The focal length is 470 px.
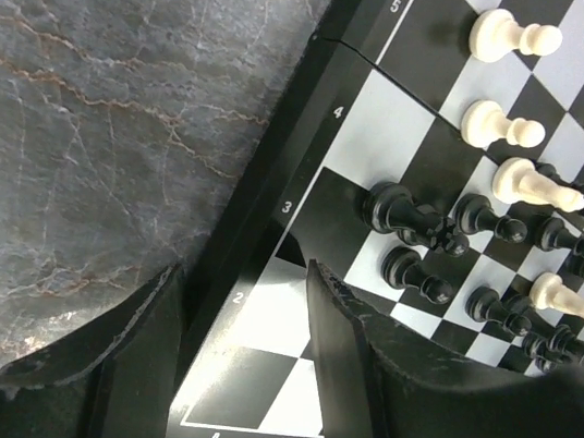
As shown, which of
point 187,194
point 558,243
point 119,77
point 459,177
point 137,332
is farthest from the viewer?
point 558,243

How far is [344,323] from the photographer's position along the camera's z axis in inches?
3.72

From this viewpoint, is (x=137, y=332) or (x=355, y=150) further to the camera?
(x=355, y=150)

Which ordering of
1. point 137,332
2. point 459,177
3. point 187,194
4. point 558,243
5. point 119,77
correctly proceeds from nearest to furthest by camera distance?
point 137,332 → point 119,77 → point 187,194 → point 459,177 → point 558,243

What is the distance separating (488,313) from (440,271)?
0.038 meters

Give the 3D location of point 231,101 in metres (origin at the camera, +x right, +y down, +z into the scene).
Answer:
(-0.018, -0.035, 0.137)

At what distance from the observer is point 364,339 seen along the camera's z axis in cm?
8.7

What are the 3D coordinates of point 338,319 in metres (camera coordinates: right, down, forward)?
(0.009, 0.021, 0.098)

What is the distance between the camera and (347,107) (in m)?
0.141

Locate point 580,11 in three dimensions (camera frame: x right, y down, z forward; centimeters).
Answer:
(10.3, -7.5, 17.6)

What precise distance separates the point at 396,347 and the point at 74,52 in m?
0.099

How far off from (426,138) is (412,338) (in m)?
0.090

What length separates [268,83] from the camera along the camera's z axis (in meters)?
0.141

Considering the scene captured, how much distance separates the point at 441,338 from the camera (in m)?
0.211

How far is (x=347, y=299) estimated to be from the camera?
0.111m

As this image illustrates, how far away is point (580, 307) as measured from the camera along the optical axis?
0.230m

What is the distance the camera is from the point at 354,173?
152 millimetres

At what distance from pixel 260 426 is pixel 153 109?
120 mm

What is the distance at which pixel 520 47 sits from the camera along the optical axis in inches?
6.14

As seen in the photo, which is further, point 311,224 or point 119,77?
point 311,224

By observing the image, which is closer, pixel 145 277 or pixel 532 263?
pixel 145 277

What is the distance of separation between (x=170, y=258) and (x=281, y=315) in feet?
0.138

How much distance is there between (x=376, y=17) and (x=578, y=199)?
0.329 feet
